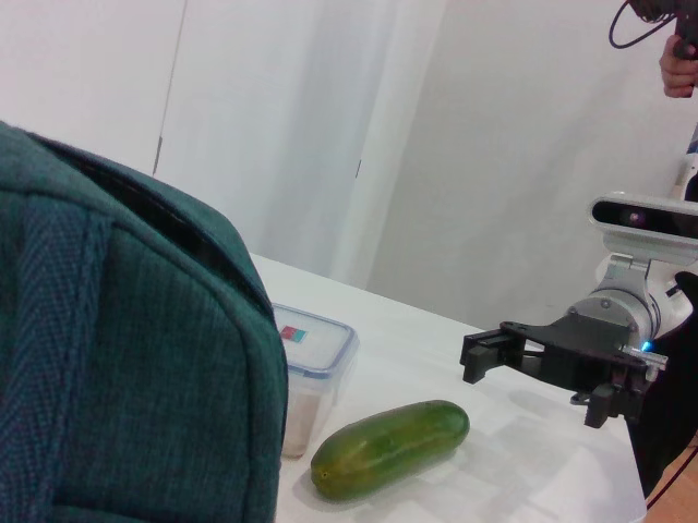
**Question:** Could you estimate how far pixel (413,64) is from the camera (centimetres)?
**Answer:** About 144.0 centimetres.

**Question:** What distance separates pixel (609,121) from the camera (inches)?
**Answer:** It's roughly 59.2 inches from the lens.

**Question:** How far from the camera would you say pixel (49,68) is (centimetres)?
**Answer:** Close to 57.1 centimetres.

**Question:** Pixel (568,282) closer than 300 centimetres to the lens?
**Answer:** yep

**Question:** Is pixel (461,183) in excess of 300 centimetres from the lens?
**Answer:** nope

